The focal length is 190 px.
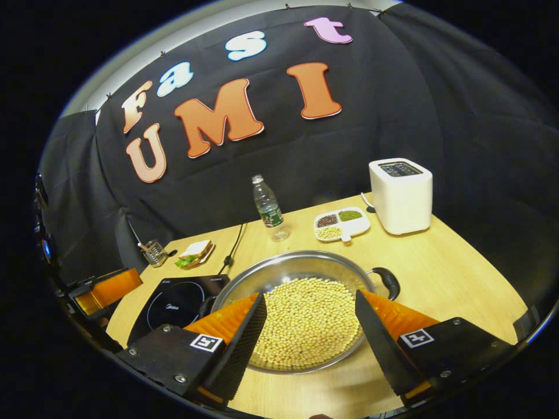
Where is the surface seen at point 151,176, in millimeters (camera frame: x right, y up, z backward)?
(-677, 193, -790)

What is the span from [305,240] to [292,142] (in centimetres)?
42.8

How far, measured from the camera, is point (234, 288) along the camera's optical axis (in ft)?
1.065

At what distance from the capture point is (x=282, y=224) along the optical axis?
55.8cm

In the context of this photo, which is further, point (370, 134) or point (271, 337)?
point (370, 134)

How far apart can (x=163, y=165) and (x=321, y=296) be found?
2.967 ft

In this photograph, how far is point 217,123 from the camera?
66.0 cm

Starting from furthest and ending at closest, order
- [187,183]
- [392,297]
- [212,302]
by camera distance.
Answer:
[187,183] > [212,302] > [392,297]

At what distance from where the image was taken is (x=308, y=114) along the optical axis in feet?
2.049

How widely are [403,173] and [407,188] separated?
0.154ft

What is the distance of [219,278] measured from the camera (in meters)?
0.392

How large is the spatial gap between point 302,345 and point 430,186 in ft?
1.368

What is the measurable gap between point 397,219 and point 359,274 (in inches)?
7.46

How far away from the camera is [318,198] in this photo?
0.784 metres

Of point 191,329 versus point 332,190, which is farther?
point 332,190

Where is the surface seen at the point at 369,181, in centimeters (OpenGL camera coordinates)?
(37.7, 13.6, -71.9)

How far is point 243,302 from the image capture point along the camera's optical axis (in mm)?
133

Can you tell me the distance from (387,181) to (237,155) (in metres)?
0.585

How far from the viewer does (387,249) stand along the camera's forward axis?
356mm

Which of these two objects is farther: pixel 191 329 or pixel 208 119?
pixel 208 119

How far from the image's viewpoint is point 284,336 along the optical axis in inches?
9.44

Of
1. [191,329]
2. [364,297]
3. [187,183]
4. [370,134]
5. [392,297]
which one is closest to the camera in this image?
[191,329]

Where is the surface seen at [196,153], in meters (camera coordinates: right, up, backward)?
(-0.368, 0.271, -0.726)
